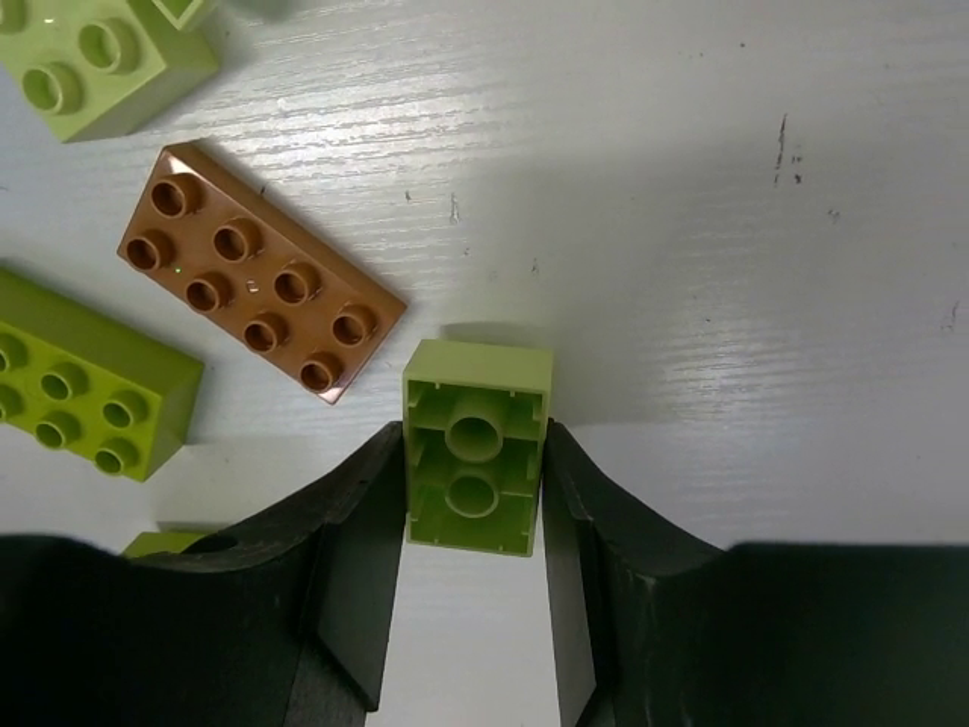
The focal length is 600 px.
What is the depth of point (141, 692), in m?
0.043
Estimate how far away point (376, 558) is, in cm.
10.6
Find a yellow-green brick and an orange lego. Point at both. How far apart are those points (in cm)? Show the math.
Yellow-green brick: at (99, 393), depth ≈ 14.7 cm
Orange lego: at (206, 238), depth ≈ 13.6 cm
Difference across the image ≈ 4.9 cm
Depth difference = 14.7 - 13.6 = 1.1 cm
Straight-line distance = √(difference across the image² + depth difference²) = √(4.9² + 1.1²) = 5.0 cm
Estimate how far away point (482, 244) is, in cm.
13.8
